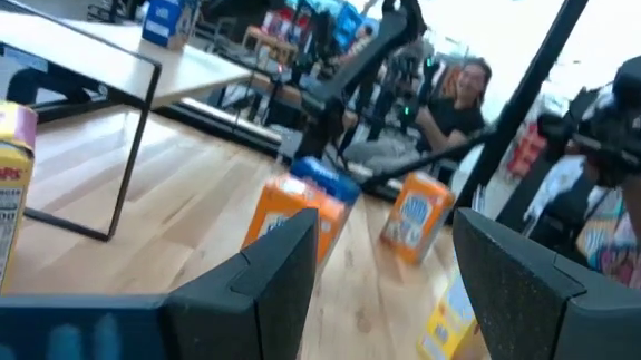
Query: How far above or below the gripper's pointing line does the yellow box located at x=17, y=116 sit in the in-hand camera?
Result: 0.1 inches up.
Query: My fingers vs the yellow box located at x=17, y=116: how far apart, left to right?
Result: 9.4 inches left.
